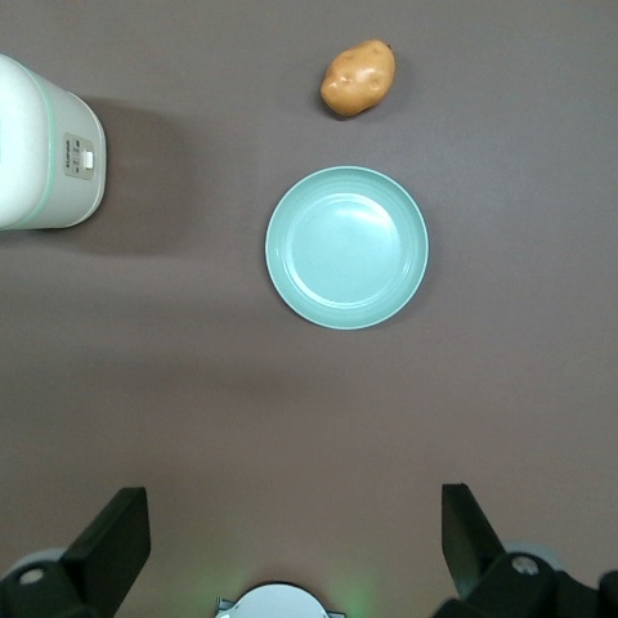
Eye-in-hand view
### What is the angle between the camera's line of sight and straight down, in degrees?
10

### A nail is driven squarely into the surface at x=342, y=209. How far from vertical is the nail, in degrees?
2

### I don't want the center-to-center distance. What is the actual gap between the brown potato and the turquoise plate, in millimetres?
54

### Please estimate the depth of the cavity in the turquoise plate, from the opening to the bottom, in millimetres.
15

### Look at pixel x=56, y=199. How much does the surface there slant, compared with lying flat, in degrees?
87

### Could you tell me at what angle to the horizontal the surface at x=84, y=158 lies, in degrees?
87

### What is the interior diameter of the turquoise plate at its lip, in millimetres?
184

